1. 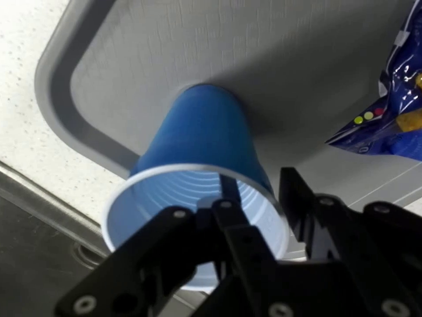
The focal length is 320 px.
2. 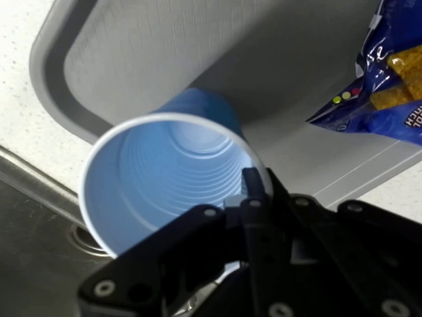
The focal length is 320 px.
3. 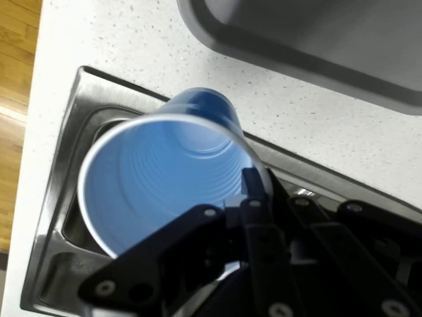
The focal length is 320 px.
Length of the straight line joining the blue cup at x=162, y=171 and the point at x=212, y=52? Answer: 13.6 cm.
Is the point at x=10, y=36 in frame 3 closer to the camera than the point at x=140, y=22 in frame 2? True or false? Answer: False.
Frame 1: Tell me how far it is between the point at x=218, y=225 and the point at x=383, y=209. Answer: 6.2 cm.
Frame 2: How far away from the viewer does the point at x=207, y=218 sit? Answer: 11.6 cm.
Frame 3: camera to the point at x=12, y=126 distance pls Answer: 155.6 cm.
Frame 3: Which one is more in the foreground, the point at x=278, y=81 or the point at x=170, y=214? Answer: The point at x=170, y=214.
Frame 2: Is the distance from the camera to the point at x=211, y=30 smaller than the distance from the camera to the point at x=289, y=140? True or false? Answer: True.
